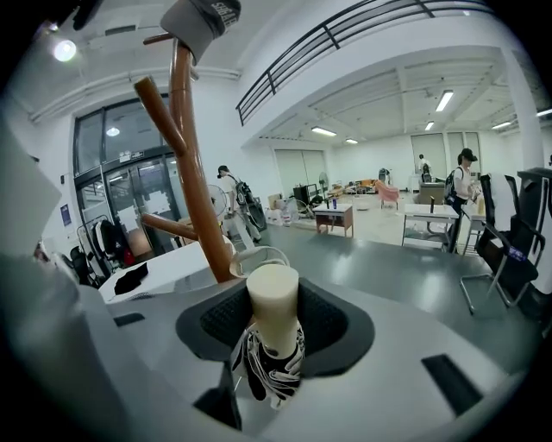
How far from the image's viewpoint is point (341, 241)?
1.916 m

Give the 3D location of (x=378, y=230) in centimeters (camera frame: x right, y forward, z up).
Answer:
(208.0, 227.4, -27.3)

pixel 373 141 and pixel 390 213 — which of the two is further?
pixel 373 141

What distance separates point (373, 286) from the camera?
3.184 feet

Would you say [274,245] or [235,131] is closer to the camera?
[274,245]

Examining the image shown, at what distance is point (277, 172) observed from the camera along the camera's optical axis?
4113 millimetres

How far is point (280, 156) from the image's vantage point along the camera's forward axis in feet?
14.237

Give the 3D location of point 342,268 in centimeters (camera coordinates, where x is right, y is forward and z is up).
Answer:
(76.3, 135.7, -59.4)

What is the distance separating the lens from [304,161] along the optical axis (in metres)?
5.007

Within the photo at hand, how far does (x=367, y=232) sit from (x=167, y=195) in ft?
15.162

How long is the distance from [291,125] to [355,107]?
165.8cm

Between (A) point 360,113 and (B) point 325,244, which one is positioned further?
(A) point 360,113

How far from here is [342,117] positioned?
2674mm

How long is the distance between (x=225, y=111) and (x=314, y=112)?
2.454m

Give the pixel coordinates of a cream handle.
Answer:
[272,299]

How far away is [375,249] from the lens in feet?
4.783

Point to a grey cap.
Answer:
(200,15)

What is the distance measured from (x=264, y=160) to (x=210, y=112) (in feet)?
6.801

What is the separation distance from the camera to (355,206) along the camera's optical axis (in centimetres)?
391.2
